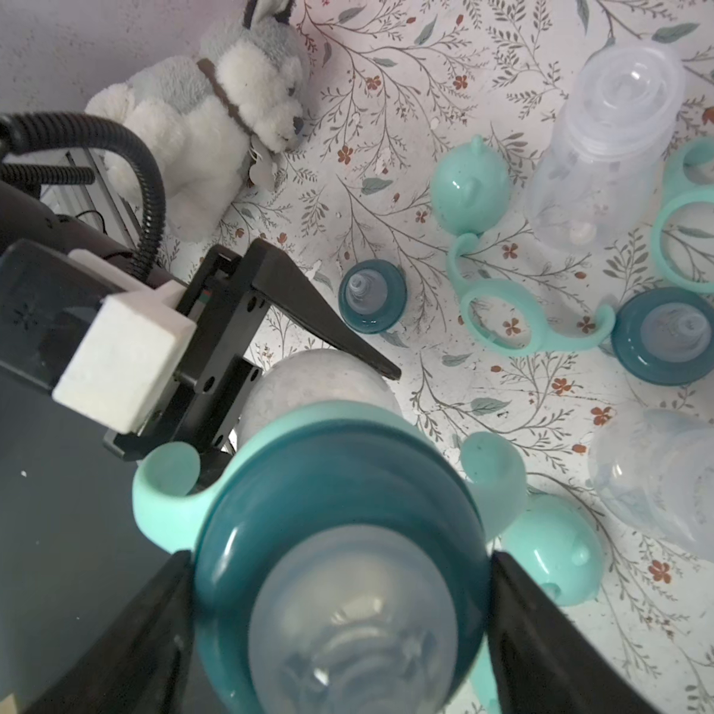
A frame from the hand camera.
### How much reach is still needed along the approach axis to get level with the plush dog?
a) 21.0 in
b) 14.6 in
b

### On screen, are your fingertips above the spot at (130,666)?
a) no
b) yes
b

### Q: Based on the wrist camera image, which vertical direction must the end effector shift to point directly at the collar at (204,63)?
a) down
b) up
b

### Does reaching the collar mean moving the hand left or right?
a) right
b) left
b

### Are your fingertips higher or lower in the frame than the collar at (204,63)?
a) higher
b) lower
b

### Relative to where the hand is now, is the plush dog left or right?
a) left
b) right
a

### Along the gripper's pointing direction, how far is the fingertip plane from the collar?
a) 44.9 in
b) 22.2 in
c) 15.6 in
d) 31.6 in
c

